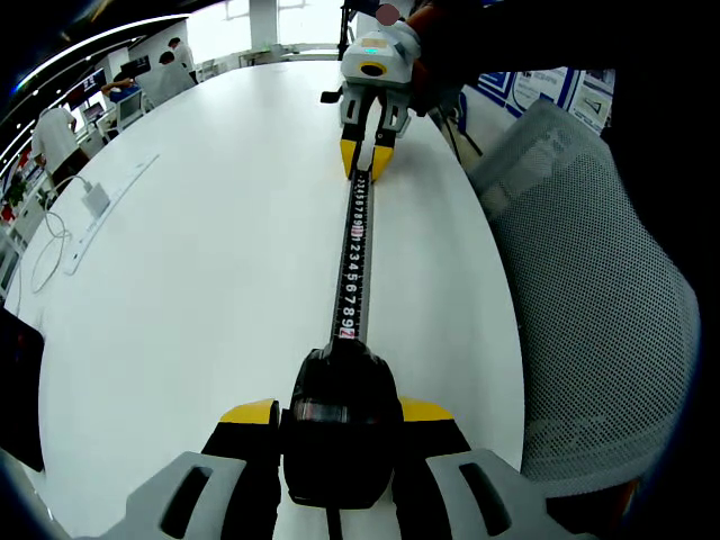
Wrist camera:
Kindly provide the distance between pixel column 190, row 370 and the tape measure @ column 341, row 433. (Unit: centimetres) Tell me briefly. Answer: Roughly 14.8 centimetres.
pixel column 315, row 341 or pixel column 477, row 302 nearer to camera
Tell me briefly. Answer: Pixel column 315, row 341 is nearer.
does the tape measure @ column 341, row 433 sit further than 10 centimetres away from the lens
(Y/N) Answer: N.
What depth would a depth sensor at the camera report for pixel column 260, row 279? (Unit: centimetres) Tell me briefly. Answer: I'd say 19.9 centimetres.
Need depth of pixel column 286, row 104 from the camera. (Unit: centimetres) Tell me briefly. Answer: About 44.8 centimetres.
